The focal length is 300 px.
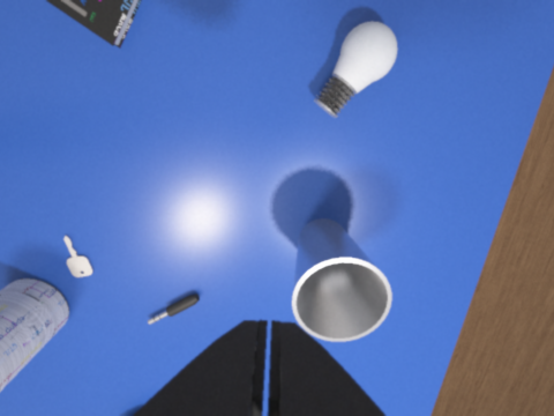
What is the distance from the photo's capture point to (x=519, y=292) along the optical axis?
53.58 inches

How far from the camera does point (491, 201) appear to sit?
1.010 ft

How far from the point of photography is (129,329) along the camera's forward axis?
36.3cm

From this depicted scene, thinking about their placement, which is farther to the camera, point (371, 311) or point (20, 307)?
point (20, 307)

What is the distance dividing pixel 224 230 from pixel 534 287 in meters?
1.63

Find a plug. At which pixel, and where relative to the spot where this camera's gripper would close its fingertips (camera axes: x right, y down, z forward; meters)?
(177, 307), offset (-0.110, 0.077, 0.251)

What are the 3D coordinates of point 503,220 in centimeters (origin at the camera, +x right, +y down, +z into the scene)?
(93.6, 5.0, 124.3)

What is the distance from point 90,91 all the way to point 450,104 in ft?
1.08

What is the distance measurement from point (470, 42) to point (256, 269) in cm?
29.4

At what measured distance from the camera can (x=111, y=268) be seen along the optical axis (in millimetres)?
335

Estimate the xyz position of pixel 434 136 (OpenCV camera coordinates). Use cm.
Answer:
(15.0, -6.7, 28.6)

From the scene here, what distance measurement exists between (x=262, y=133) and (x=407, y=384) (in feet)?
1.20

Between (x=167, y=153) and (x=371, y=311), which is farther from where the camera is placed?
(x=167, y=153)

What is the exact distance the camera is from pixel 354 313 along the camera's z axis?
0.25 meters

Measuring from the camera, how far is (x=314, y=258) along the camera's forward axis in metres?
0.23

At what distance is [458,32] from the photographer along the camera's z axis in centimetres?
25.8

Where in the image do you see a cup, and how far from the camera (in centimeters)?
(337, 287), 28.7 centimeters

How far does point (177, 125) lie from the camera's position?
0.28 metres

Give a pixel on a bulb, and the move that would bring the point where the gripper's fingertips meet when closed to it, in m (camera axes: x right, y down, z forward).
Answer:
(359, 65), offset (0.065, -0.144, 0.144)

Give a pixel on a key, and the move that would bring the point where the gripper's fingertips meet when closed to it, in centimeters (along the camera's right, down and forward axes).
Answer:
(77, 261), offset (-21.5, 2.4, 24.2)
